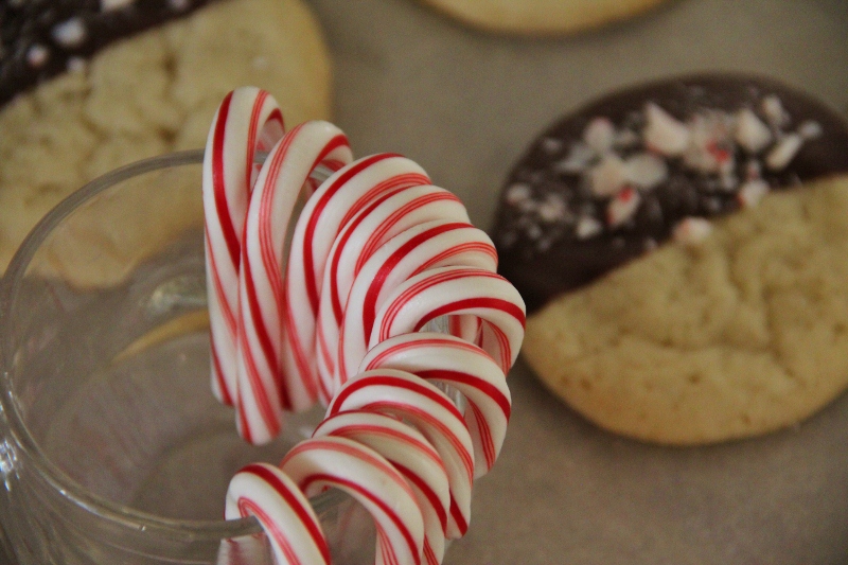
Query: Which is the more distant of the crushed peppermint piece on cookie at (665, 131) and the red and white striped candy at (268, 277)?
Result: The crushed peppermint piece on cookie.
